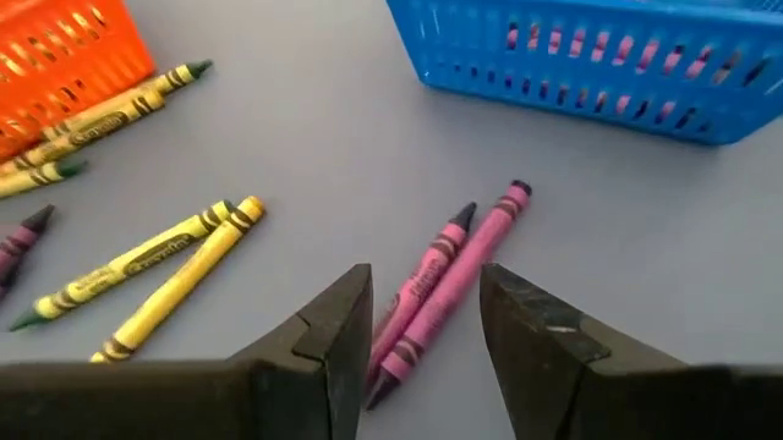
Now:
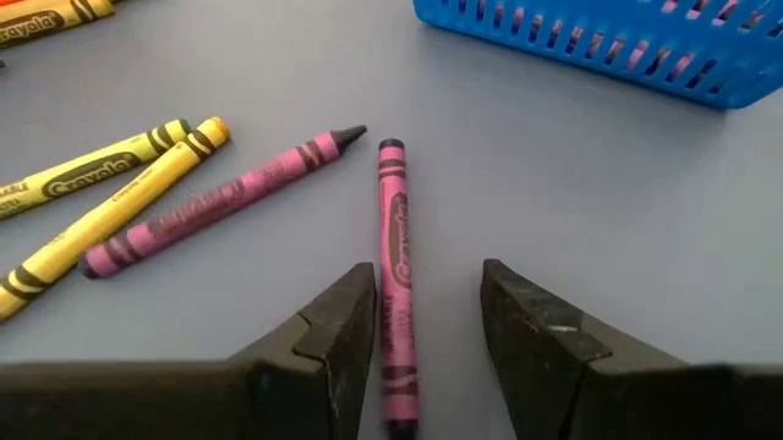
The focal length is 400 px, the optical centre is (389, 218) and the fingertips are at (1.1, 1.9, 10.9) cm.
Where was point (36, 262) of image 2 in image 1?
[124, 332]
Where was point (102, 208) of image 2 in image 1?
[168, 285]
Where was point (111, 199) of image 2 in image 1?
[176, 274]
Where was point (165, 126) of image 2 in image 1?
[213, 208]
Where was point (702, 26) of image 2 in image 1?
[674, 81]
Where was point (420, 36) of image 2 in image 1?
[424, 96]
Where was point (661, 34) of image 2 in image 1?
[640, 88]
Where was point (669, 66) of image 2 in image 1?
[656, 110]
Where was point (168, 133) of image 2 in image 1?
[215, 214]
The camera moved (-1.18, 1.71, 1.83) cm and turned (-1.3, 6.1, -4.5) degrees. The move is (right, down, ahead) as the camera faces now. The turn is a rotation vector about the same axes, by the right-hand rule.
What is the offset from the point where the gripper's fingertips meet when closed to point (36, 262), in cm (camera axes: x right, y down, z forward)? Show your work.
Same point in image 1: (124, 332)
Lens distortion: small
Without the rotation = (124, 332) rotated by (1.3, -6.1, 4.5) degrees = (51, 307)
Shift in y = 307 - 262 = 45 px
Pixels from centre = 307 - 218 = 89 px
Depth = (focal length × move down - pixels from centre × move ahead) / shift = (400 × 1.71 - 89 × 1.83) / 45 = (684 - 162.87) / 45 = 521.13 / 45 = 11.6 cm
Right of the camera ≈ -10.4 cm
Down from the camera ≈ 1.3 cm
From the fingertips = (right, down, depth) - fingertips = (-10.4, 1.3, 11.6) - (1.1, 1.9, 10.9) = (-11.5, -0.6, 0.7) cm
Would the fingertips close on that exact spot? no
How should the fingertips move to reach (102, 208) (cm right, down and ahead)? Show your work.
Same point in image 1: (168, 285)
Lens distortion: small
Without the rotation = (168, 285) rotated by (1.3, -6.1, 4.5) degrees = (105, 260)
Shift in y = 260 - 208 = 52 px
Pixels from centre = 260 - 218 = 42 px
Depth = (focal length × move down - pixels from centre × move ahead) / shift = (400 × 1.71 - 42 × 1.83) / 52 = (684 - 76.86) / 52 = 607.14 / 52 = 11.7 cm
Right of the camera = (x - centre x) × depth / focal length = (102 - 389) × 11.7 / 400 = -8.4 cm
Down from the camera = (y - centre y) × depth / focal length = (208 - 218) × 11.7 / 400 = -0.3 cm
From the fingertips = (right, down, depth) - fingertips = (-8.4, -0.3, 11.7) - (1.1, 1.9, 10.9) = (-9.5, -2.2, 0.8) cm
Would the fingertips close on that exact spot? no
